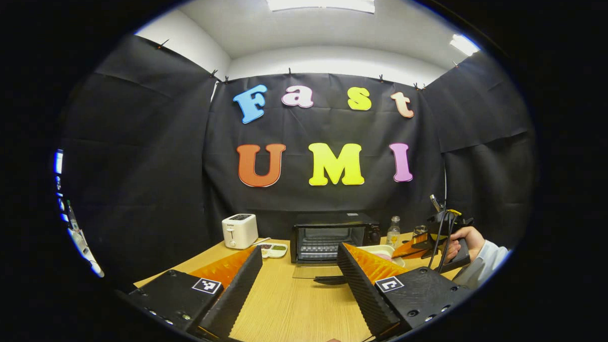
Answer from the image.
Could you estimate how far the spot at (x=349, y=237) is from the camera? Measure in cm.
About 69.3 centimetres from the camera.
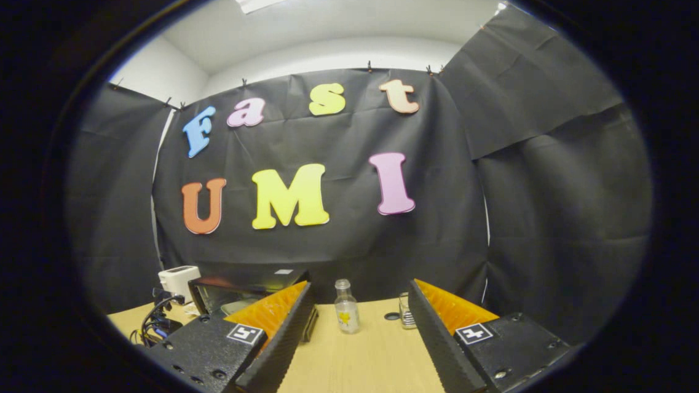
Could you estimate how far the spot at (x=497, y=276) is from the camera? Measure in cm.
About 73.0 centimetres from the camera.
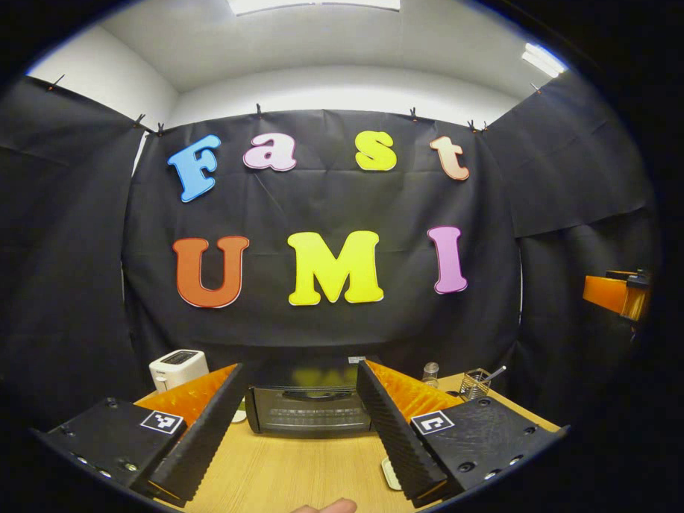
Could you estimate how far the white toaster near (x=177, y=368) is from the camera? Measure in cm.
About 46.2 centimetres from the camera.
